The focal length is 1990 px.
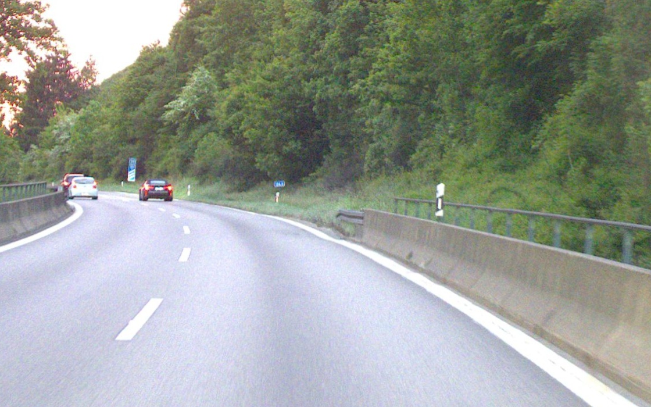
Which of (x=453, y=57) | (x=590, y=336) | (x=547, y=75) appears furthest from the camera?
(x=453, y=57)

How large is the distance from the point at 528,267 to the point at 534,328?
3.79 m

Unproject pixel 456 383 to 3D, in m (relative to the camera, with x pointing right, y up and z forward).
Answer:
(0.97, -1.33, 14.81)

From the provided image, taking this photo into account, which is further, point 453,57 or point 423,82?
point 423,82

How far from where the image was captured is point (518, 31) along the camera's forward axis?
6575 centimetres

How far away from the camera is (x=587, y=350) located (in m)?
17.6

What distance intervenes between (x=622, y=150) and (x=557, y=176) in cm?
264

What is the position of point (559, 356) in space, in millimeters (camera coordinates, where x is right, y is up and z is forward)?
(2005, -1304, 17049)

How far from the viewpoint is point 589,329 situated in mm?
17817

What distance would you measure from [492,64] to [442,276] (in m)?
43.7

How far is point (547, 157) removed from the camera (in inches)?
2595

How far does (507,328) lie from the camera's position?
19.8 m

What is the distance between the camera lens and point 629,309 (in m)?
16.7

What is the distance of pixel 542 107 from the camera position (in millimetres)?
69086

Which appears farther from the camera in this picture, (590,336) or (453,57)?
(453,57)

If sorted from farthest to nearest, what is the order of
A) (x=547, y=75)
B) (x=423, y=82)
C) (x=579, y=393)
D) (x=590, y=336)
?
(x=423, y=82)
(x=547, y=75)
(x=590, y=336)
(x=579, y=393)

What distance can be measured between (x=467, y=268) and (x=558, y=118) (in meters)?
30.2

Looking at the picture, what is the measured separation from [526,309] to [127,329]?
4993 millimetres

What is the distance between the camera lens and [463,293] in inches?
1005

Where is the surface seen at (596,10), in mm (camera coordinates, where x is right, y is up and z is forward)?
(7888, 5590, 58065)

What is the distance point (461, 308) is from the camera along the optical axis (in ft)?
76.0

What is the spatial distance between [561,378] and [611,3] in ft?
144
